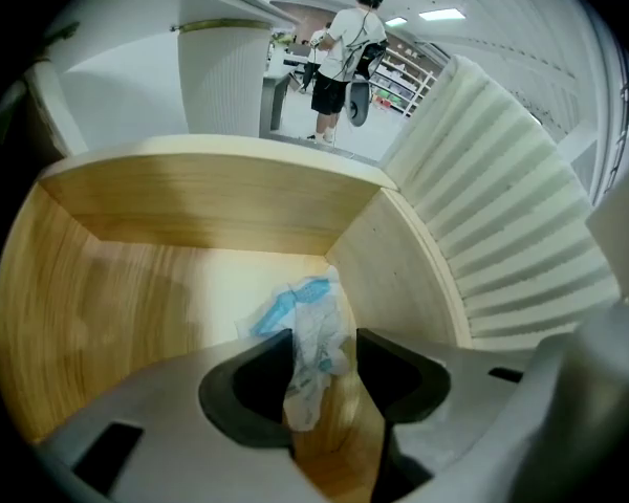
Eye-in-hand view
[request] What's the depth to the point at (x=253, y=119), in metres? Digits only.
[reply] 0.48
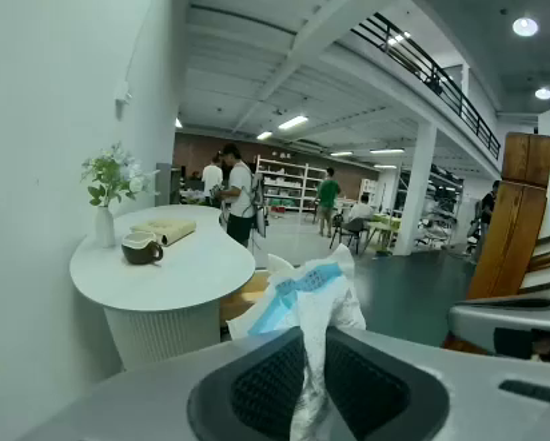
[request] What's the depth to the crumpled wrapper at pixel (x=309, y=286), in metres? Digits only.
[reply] 0.11
